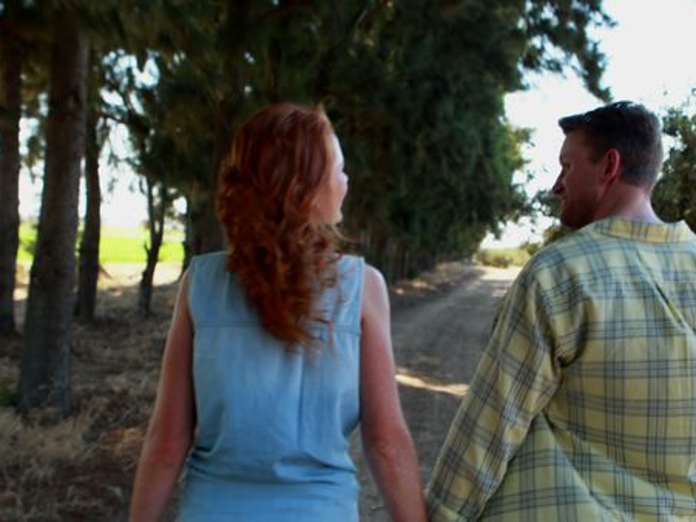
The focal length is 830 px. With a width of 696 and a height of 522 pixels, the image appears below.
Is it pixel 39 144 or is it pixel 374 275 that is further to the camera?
pixel 39 144

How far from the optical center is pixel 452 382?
11.0 meters

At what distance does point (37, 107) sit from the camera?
10.9 metres

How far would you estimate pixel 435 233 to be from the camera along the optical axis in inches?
759

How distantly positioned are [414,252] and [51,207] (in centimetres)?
2918

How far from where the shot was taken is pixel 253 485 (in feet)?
5.25

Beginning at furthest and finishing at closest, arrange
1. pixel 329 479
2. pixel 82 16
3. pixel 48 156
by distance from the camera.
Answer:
pixel 48 156, pixel 82 16, pixel 329 479

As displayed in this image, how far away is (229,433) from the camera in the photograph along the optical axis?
5.23ft

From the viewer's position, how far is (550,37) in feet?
28.9

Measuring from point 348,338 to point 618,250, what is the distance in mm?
589

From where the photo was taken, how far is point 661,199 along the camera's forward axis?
295 inches

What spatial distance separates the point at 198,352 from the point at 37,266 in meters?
5.79

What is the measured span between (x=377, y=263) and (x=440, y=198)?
12.4m

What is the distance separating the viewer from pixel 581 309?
5.38 feet

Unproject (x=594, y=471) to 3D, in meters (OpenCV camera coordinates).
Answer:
(0.50, 0.43, 1.67)

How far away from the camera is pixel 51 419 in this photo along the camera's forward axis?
666cm

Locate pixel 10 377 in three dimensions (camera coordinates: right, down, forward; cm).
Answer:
(-332, 115, 840)

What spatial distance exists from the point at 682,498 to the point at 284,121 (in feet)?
3.63

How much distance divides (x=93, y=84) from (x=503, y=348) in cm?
787

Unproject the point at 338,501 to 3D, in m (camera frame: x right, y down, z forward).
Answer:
(-0.02, 0.47, 1.63)

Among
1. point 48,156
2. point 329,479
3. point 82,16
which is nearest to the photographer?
point 329,479

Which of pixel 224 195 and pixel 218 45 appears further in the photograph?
pixel 218 45
